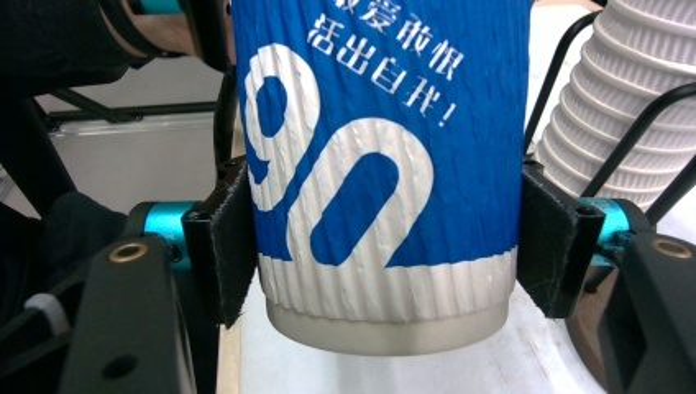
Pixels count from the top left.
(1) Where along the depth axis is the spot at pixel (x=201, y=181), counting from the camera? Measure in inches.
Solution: 48.0
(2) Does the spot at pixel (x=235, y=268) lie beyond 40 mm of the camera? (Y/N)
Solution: Y
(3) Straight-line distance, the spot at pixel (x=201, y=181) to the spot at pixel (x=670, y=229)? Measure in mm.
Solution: 1214
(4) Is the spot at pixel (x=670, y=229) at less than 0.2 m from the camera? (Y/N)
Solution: N
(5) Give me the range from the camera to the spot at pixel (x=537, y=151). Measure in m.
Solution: 0.248
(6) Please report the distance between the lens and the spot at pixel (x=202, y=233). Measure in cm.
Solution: 7.6
